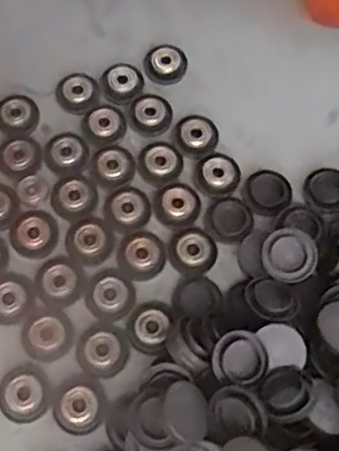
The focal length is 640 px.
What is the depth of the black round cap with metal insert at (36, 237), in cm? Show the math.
Opposite edges: (9, 234), (58, 234)
Real span: about 3.3 cm
Span in the image = 58 - 9 = 49 px
Distance from the camera = focal length * real span / span in the image = 640 * 3.3 / 49 = 43.1 cm
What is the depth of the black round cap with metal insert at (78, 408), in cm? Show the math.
Opposite edges: (78, 381), (78, 435)
Real span: about 3.2 cm
Span in the image = 435 - 381 = 54 px
Distance from the camera = focal length * real span / span in the image = 640 * 3.2 / 54 = 37.9 cm
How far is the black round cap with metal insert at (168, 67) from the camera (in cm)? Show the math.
Opposite edges: (144, 64), (188, 64)
Real span: about 3.3 cm
Span in the image = 188 - 144 = 44 px
Distance from the camera = focal length * real span / span in the image = 640 * 3.3 / 44 = 48.0 cm
